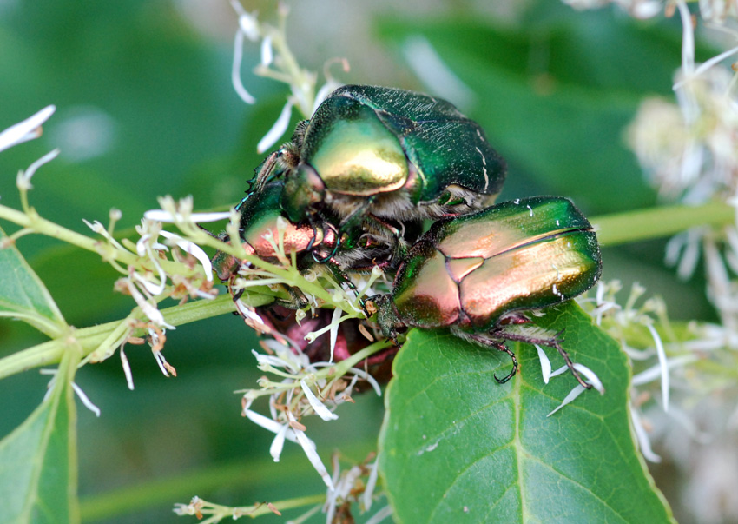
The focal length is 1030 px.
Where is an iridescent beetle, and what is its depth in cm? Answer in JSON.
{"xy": [384, 163], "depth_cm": 7.2}
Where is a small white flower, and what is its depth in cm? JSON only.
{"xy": [180, 217], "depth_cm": 6.3}
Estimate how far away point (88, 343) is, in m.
0.065
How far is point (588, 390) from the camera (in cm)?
6.7
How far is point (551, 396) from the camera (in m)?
0.067
